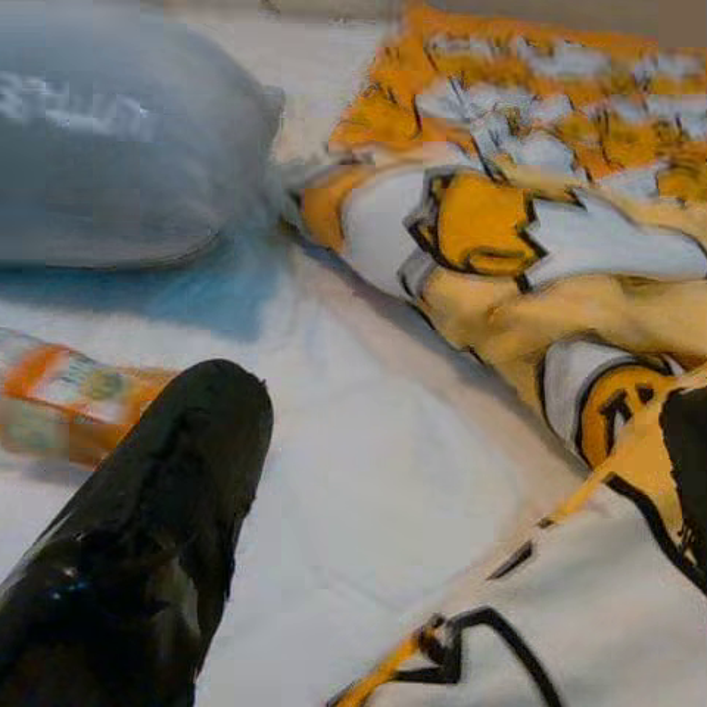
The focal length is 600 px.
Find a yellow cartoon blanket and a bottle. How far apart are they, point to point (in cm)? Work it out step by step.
Yellow cartoon blanket: at (614, 252), depth: about 32.7 cm
Bottle: at (40, 391), depth: about 25.9 cm
Gap across the image: about 28.0 cm
Depth gap = 32.7 - 25.9 = 6.8 cm
Total distance = sqrt(gap across the image^2 + depth gap^2) = sqrt(28.0^2 + 6.8^2) = 28.8 cm
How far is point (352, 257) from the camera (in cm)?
38.4
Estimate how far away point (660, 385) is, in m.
0.276
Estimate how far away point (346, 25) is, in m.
1.074
